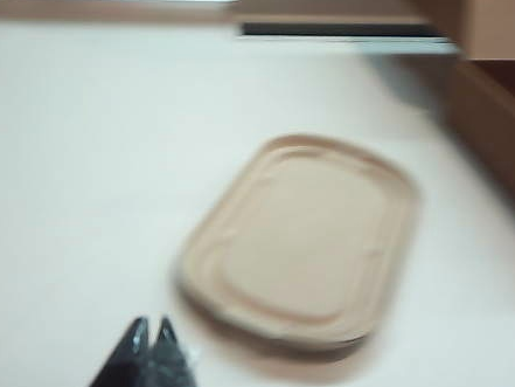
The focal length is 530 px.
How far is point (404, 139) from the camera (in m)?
0.464
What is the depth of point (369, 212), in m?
0.370
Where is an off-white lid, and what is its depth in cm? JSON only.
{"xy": [292, 258], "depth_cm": 32.8}
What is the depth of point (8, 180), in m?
0.391
